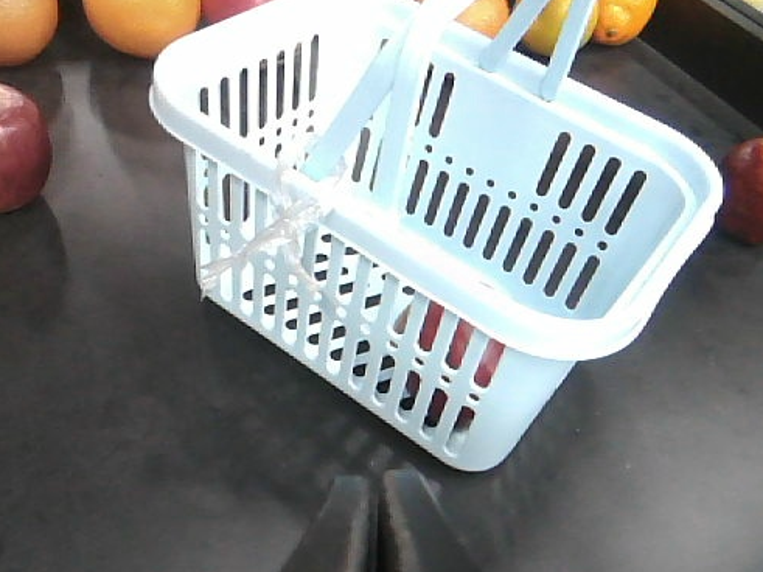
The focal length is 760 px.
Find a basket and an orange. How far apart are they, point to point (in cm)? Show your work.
Basket: at (437, 218), depth ≈ 53.9 cm
Orange: at (137, 24), depth ≈ 62.0 cm
Gap in the image plane ≈ 28.6 cm
Depth gap = 62.0 - 53.9 = 8.1 cm
Straight-line distance = √(gap in the image plane² + depth gap²) = √(28.6² + 8.1²) = 29.7 cm
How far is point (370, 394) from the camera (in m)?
0.436
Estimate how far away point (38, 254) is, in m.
0.500
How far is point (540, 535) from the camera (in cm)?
42.6
